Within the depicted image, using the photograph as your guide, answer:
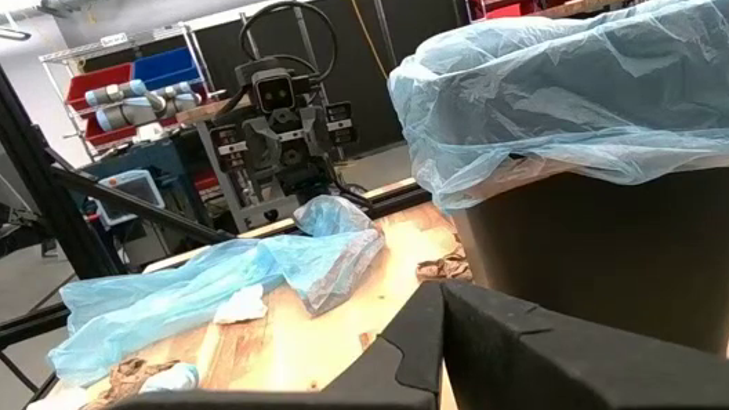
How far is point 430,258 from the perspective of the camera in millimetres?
570

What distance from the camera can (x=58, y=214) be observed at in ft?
2.29

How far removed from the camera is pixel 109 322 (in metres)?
0.56

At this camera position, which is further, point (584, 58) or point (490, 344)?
point (584, 58)

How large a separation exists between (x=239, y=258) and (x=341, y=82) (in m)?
4.62

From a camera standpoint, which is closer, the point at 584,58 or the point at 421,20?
the point at 584,58

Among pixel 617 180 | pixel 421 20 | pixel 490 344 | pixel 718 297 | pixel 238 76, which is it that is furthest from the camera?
pixel 421 20

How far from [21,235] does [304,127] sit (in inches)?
20.17

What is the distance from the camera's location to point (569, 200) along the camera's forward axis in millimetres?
218

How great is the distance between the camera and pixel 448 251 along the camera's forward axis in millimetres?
572

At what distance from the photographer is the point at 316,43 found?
4.92 meters

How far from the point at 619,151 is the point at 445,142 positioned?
0.08 meters

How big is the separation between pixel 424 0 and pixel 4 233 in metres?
4.86

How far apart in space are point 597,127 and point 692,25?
5.8cm

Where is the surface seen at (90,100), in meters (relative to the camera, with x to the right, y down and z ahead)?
(-1.486, -0.570, 2.557)

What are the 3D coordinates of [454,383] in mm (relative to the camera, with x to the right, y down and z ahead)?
(18, 36, 88)

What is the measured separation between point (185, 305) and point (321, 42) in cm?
473.3

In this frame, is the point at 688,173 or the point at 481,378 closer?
the point at 481,378

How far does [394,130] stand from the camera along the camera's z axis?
5.20 meters

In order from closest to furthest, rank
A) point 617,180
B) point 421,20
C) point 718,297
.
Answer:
point 617,180
point 718,297
point 421,20

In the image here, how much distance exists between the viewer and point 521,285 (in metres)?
0.25

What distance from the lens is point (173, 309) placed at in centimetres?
58.4

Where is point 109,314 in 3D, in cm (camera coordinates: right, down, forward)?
(-32.1, 13.9, 58.4)
